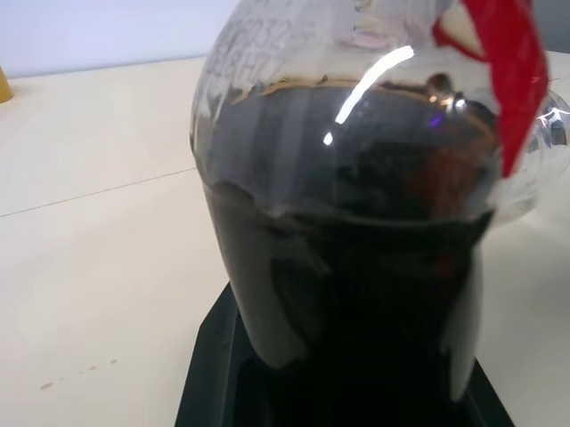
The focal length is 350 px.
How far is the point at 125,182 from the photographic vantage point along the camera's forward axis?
0.244 m

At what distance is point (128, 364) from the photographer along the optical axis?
13.1 cm

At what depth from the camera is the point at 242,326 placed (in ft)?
0.217

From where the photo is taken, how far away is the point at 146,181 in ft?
0.797

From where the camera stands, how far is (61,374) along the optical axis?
0.128 m

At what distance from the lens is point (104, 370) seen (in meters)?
0.129

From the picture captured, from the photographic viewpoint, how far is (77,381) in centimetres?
12.6

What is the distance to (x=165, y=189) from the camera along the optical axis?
234 millimetres

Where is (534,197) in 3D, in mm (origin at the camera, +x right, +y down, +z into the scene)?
(150, -11, 210)

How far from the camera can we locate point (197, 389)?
0.058m

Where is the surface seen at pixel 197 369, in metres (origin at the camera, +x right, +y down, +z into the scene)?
(-0.019, 0.033, 0.075)
